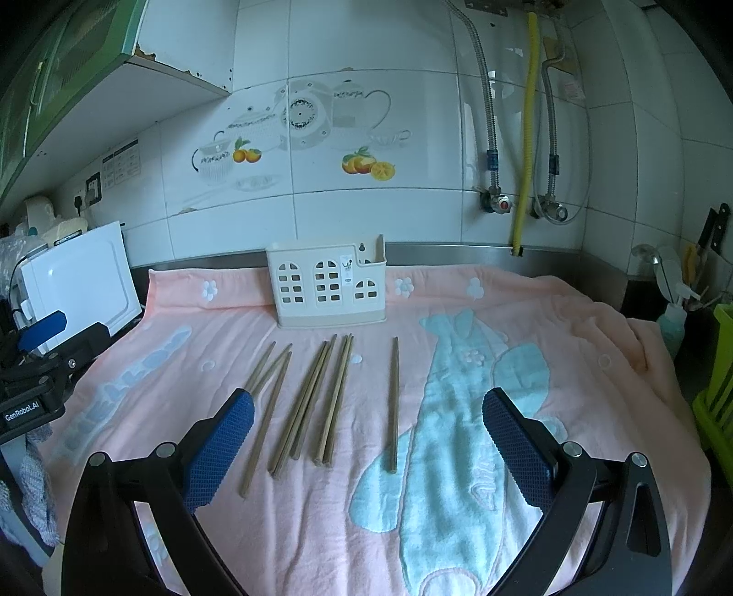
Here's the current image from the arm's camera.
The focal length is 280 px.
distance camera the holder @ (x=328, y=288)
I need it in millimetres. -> ~459 mm.
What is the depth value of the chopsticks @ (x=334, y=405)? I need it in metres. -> ~0.316 m.
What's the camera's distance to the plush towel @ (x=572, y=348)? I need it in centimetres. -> ~36.4 cm.
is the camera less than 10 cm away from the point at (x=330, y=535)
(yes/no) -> No.
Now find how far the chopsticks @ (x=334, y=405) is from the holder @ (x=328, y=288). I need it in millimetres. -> ~206 mm.
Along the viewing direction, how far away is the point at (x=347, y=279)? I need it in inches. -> ~17.9 in.
